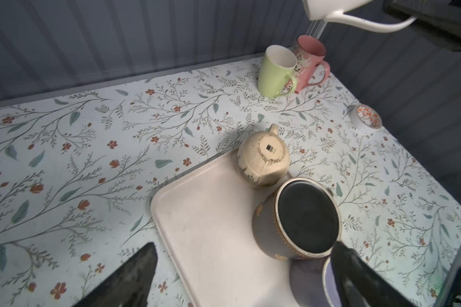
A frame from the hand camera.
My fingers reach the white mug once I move 8 cm right, 13 cm up and 15 cm forward.
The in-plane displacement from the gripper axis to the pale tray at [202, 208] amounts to 7 cm left and 14 cm down.
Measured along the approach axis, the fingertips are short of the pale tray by 18 cm.
